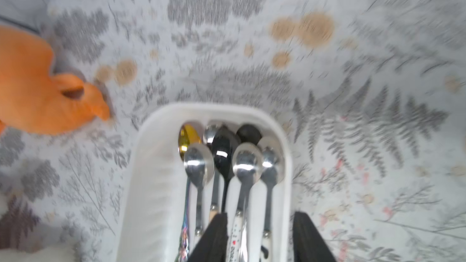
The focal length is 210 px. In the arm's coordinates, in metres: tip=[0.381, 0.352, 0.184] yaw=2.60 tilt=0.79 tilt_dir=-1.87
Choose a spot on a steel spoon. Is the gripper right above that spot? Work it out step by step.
Steel spoon: pixel (272, 175)
Where the gripper would land: (294, 194)
Error right in the image ≈ -0.020 m
Error up in the image ≈ 0.020 m
Image right, in the arm's axes = (cos(yaw), sin(yaw)) = (cos(2.60), sin(2.60)) = (-0.857, 0.516)
Image up, in the arm's axes = (-sin(yaw), cos(yaw)) = (-0.516, -0.857)
Move = error right × image right + error up × image up = -0.020 × (-0.857, 0.516) + 0.020 × (-0.516, -0.857) = (0.007, -0.027) m
Goal = tip + move = (0.381, 0.352) + (0.007, -0.027) = (0.388, 0.325) m
Distance to move = √(0.007² + (-0.027)²) = 0.028 m
Lined up (within 0.02 m)? 0.028 ≥ 0.02, so no
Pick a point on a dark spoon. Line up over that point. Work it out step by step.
Dark spoon: pixel (226, 140)
Where the gripper would land: (294, 194)
Error right in the image ≈ -0.071 m
Error up in the image ≈ 0.054 m
Image right, in the arm's axes = (cos(yaw), sin(yaw)) = (cos(2.60), sin(2.60)) = (-0.857, 0.516)
Image up, in the arm's axes = (-sin(yaw), cos(yaw)) = (-0.516, -0.857)
Move = error right × image right + error up × image up = -0.071 × (-0.857, 0.516) + 0.054 × (-0.516, -0.857) = (0.033, -0.083) m
Goal = tip + move = (0.381, 0.352) + (0.033, -0.083) = (0.414, 0.269) m
Distance to move = √(0.033² + (-0.083)²) = 0.089 m
Lined up before the move (within 0.02 m)? 0.089 ≥ 0.02, so no
